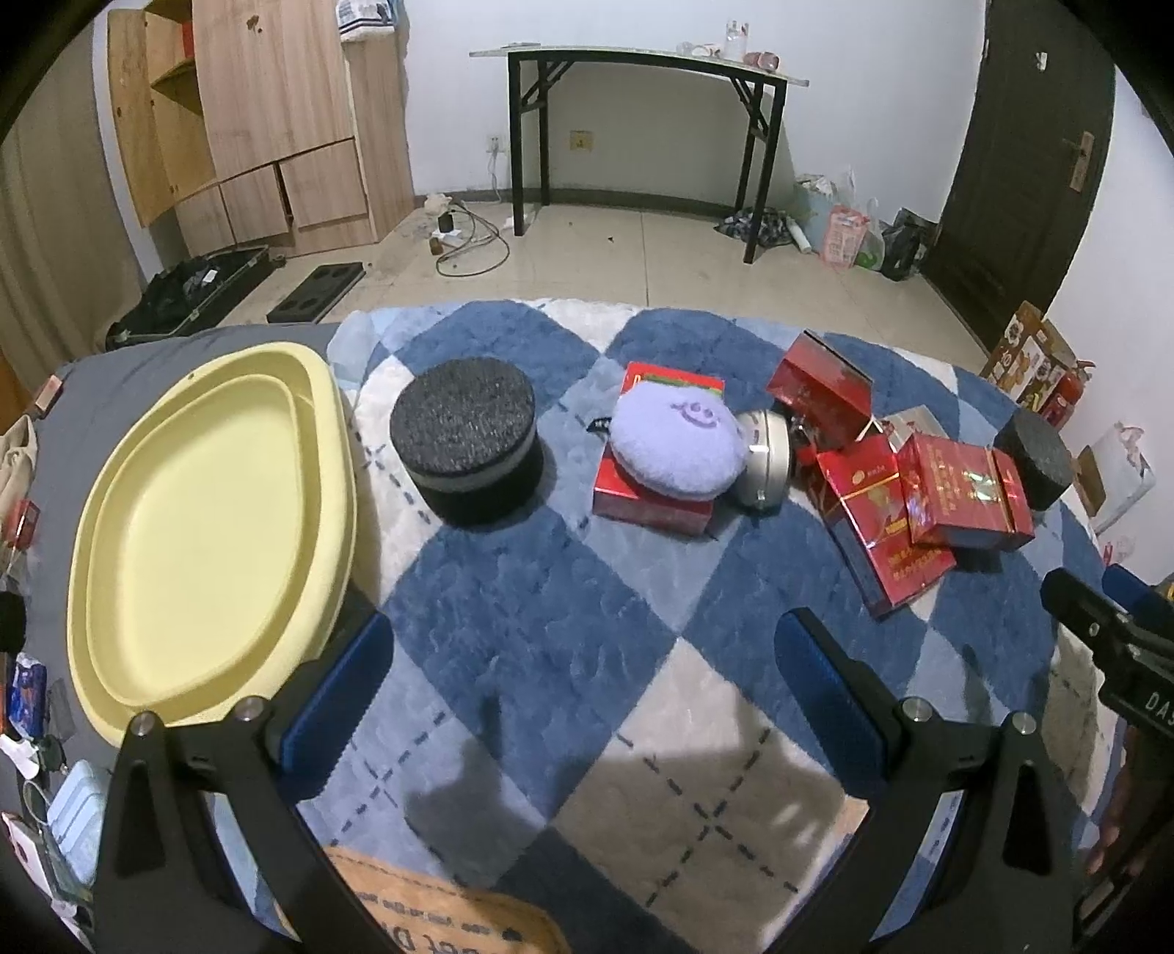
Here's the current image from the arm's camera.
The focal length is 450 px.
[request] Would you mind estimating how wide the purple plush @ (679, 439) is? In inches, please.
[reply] Approximately 2.3in.
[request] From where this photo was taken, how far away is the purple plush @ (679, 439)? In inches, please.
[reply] Approximately 6.9in.
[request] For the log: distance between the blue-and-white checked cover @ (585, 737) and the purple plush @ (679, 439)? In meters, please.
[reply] Approximately 0.125m.
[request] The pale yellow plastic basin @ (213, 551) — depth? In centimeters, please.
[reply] Approximately 20.2cm.
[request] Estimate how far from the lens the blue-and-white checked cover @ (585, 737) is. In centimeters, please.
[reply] Approximately 15.8cm.
